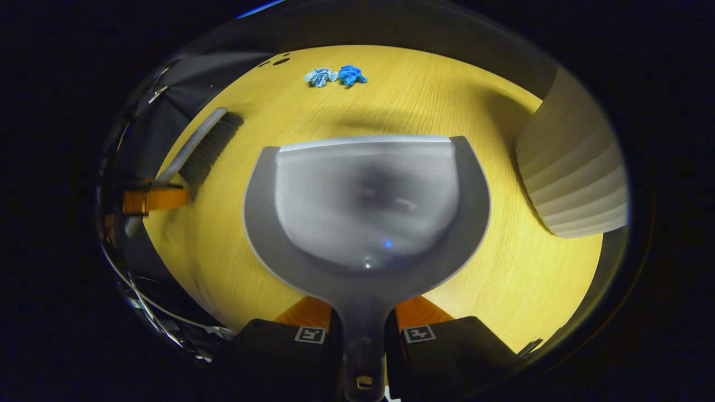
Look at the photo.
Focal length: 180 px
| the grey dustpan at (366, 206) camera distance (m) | 0.152 |
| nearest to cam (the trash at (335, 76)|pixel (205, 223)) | pixel (205, 223) |
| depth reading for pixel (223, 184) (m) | 0.184 |
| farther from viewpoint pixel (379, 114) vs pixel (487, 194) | pixel (379, 114) |
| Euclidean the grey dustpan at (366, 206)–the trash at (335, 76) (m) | 0.243 |
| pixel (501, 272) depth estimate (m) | 0.118 |
